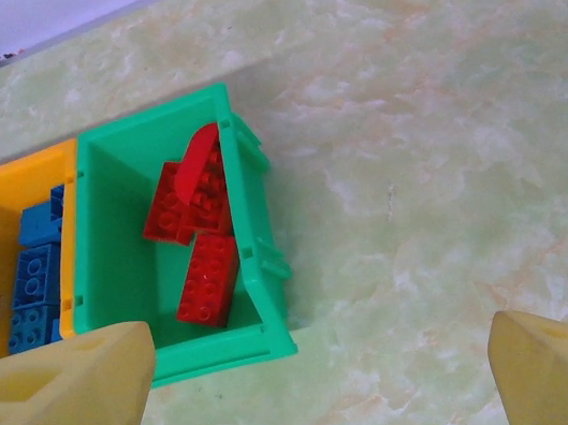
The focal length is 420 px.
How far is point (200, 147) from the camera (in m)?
0.298
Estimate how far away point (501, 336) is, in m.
0.088
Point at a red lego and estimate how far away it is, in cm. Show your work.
Pixel: (215, 263)
Edge pixels: (200, 323), (219, 235)
Apparent size = √((219 − 200)² + (323 − 235)²) = 90 px
Real size ≈ 6.2 cm
Distance from the camera = focal length × real size ÷ apparent size = 420 × 6.2 ÷ 90 = 28.9 cm
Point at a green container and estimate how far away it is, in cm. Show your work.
Pixel: (129, 275)
Edge pixels: (144, 111), (198, 375)
Apparent size = √((198 − 144)² + (375 − 111)²) = 269 px
Real size ≈ 18.3 cm
Distance from the camera = focal length × real size ÷ apparent size = 420 × 18.3 ÷ 269 = 28.6 cm
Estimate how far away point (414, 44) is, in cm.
35.2
